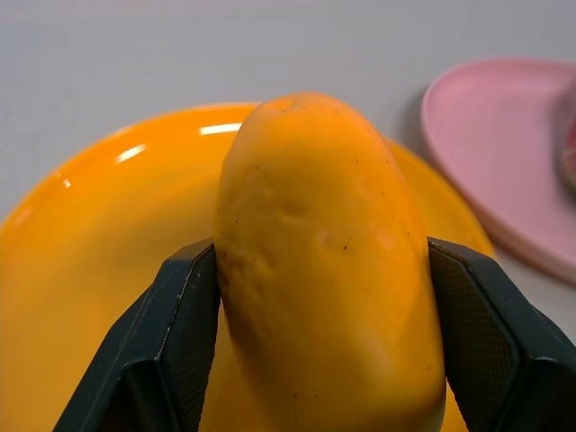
Question: For this image, determine the depth of the yellow mango seen at (323, 262).
Answer: 0.071 meters

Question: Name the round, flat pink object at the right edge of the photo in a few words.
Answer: A pink plate or shallow dish

Question: does pixel (51, 235) sit closer to the lens than pixel (478, 418) does
Write 1 for yes and 0 for no.
Answer: 0

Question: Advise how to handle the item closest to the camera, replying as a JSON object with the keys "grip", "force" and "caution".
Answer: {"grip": "hold it by its sides, with one finger on each side", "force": "gentle but firm enough to stop it slipping", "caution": "avoid squeezing hard, as it may bruise or dent"}

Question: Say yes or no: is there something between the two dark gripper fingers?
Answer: Yes

